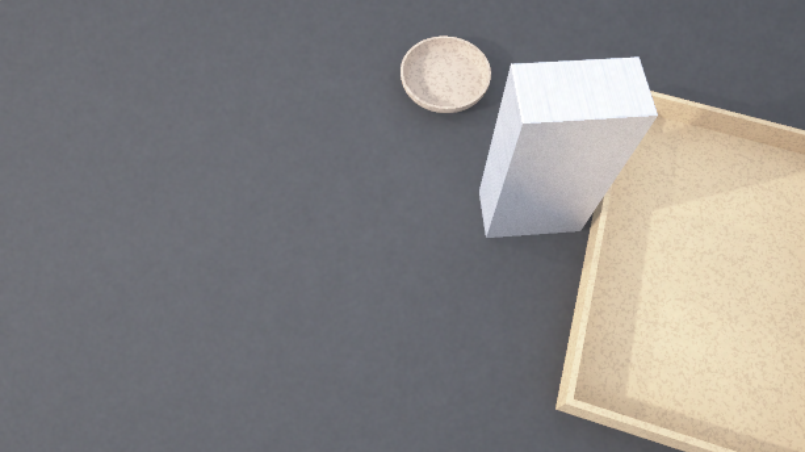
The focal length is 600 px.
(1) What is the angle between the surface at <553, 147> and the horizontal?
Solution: 90 deg
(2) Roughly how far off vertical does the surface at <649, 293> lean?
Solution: 90 deg
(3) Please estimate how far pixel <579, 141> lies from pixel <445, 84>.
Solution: 210 mm
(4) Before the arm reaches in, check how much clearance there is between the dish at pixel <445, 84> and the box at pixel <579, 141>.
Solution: 74 mm
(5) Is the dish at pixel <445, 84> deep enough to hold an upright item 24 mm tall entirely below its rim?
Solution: no
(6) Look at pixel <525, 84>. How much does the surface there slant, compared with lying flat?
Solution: 0 deg
